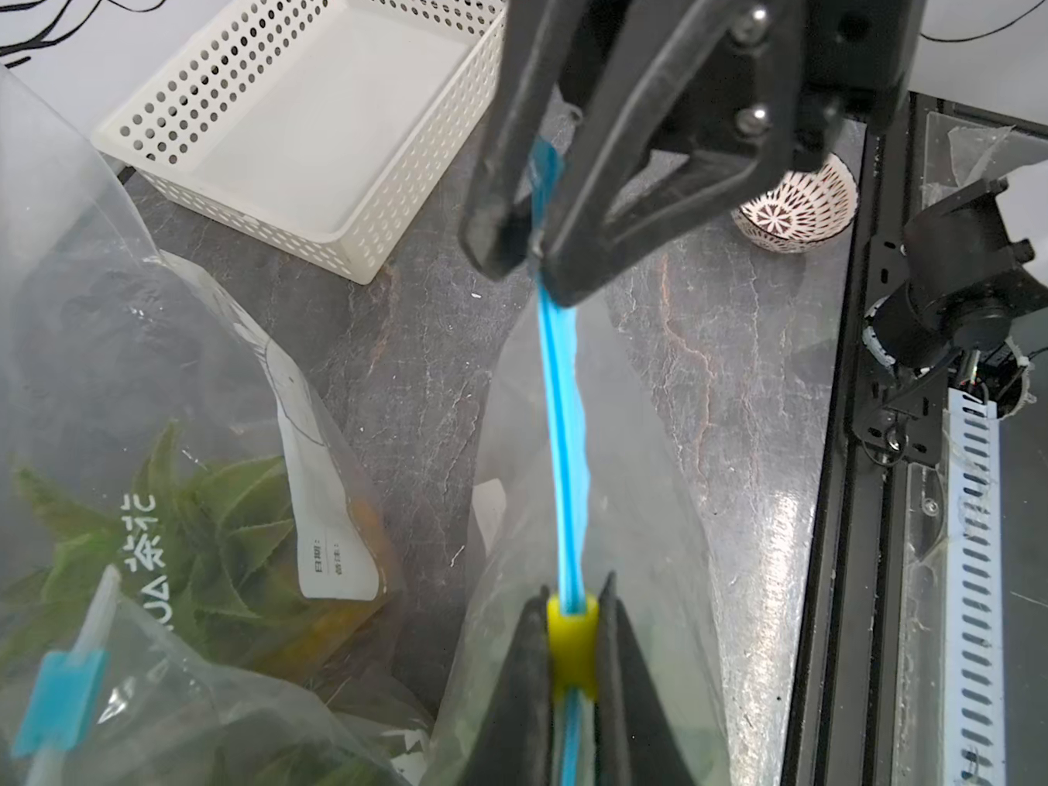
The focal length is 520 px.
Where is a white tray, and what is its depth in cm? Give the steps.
Pixel: (299, 125)
Edges: (222, 11), (448, 163)
Span in the image = sqrt((448 - 222)^2 + (163 - 11)^2) = 272 px
True span ≈ 26.7 cm
Depth = focal length * true span / span in the image = 520 * 26.7 / 272 = 51.0 cm
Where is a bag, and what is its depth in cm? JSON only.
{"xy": [77, 420], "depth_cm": 17.3}
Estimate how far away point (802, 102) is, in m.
0.131
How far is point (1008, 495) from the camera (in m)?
0.405
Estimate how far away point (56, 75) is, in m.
0.479
